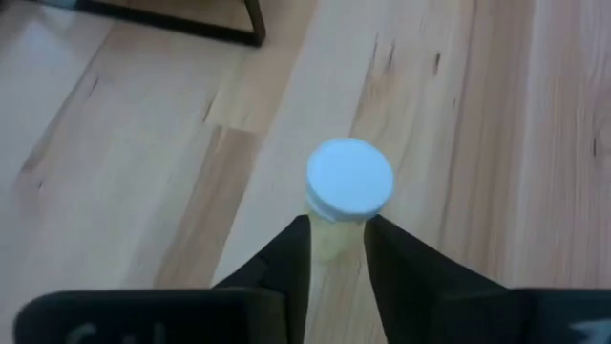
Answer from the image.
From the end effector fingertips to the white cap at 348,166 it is 1.0in.
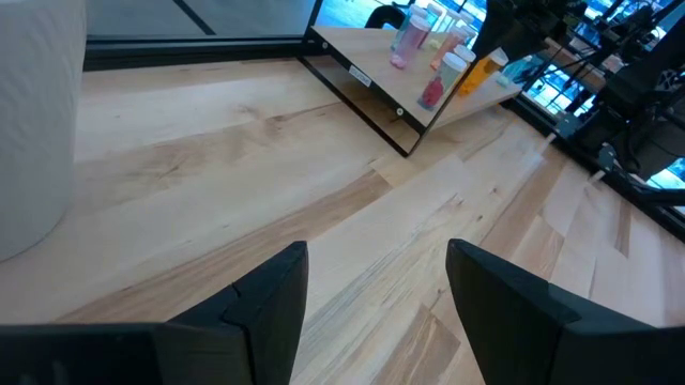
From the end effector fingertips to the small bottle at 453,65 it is 12.6in.
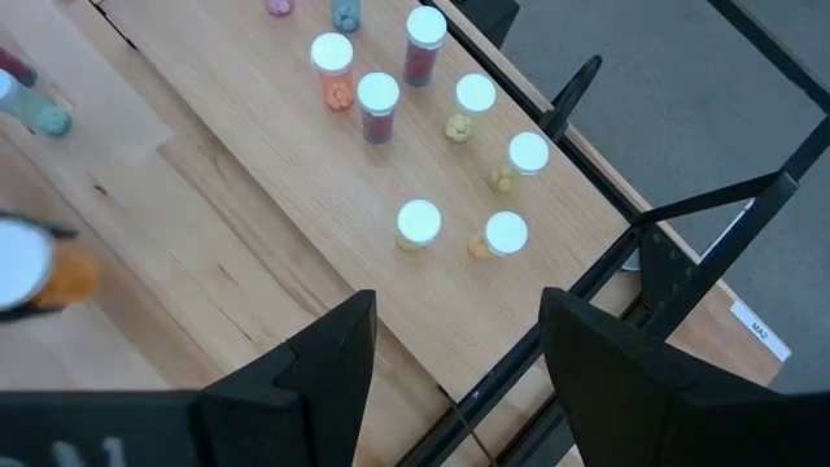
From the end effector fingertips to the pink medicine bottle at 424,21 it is 9.1in.
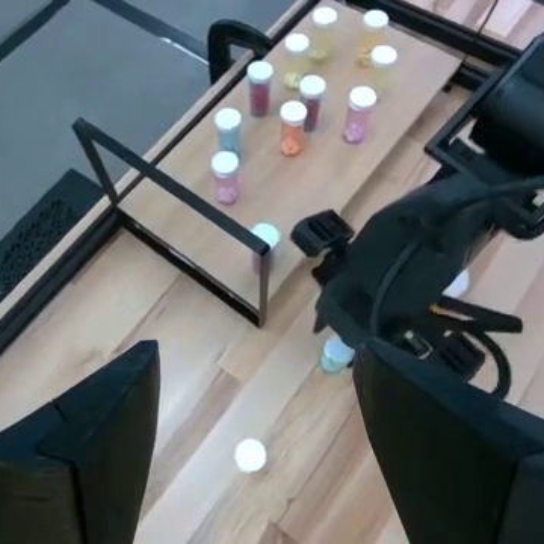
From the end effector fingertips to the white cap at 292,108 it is 17.1in.
